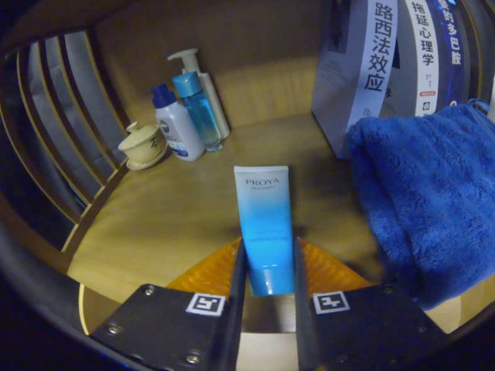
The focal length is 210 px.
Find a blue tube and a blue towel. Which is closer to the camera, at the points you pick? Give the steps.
Blue tube: pixel (263, 219), depth ≈ 12.4 cm
Blue towel: pixel (444, 206), depth ≈ 8.3 cm
Compare the depths: 8.3 < 12.4
Closer to the camera: blue towel
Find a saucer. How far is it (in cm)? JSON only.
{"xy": [145, 165], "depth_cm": 30.1}
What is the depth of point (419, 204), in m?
0.092
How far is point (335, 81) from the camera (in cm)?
23.1
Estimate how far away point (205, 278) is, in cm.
8.7
